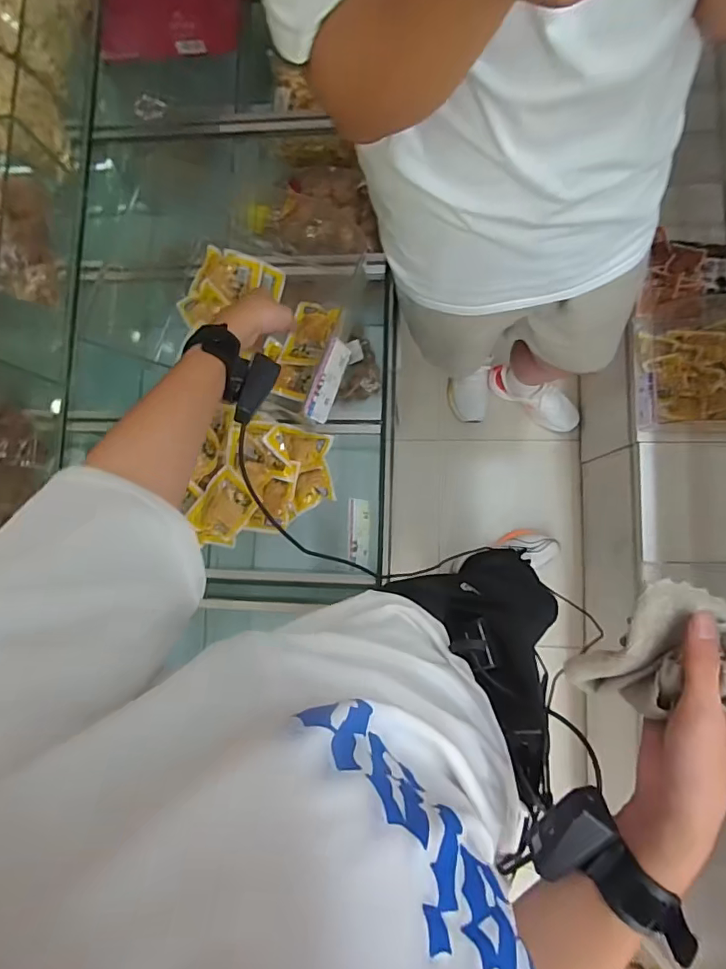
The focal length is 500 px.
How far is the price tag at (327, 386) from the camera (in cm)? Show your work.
Endpoints: (342, 341), (311, 422)
Real span ≈ 10.9 cm
Span in the image = √((342 − 311)² + (422 − 341)²) = 87 px
Depth = focal length × real span ÷ span in the image = 500 × 10.9 ÷ 87 = 62.6 cm
